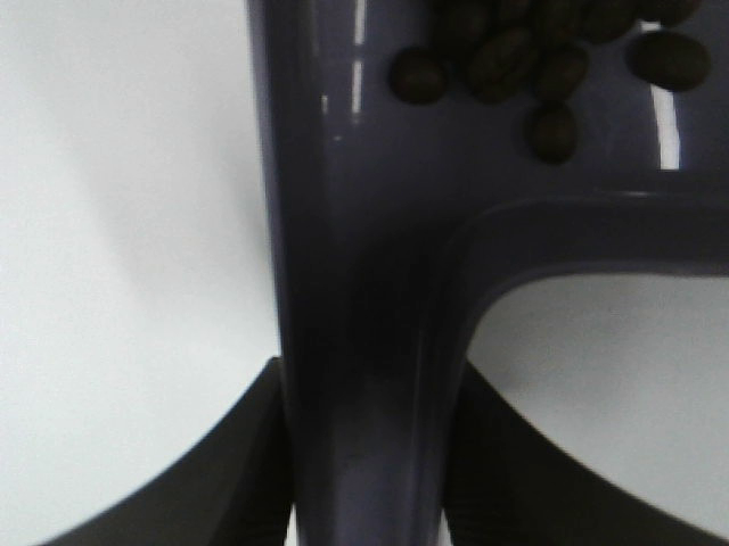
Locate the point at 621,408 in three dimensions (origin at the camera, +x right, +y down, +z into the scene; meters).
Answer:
(0.064, 0.040, 0.140)

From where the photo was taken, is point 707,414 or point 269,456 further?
point 707,414

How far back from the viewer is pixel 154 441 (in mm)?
178

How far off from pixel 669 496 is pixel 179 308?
0.139 m

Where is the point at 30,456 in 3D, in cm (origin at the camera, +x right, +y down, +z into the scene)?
(-11.4, 7.2, 19.5)

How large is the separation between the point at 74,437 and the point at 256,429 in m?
0.130

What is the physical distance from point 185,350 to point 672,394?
0.124 meters

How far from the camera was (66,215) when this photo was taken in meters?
0.144

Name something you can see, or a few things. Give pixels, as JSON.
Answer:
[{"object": "handle", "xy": [365, 342]}]

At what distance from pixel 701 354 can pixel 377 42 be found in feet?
0.325

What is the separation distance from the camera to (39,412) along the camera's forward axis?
7.22 inches

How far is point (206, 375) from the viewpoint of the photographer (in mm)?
159

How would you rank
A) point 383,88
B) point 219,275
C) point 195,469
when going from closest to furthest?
point 195,469 → point 383,88 → point 219,275

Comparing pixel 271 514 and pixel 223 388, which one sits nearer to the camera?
pixel 271 514

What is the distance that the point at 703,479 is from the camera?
0.474ft

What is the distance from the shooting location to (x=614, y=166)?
10.8cm

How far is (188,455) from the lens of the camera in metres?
0.080

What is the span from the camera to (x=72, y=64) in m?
0.124
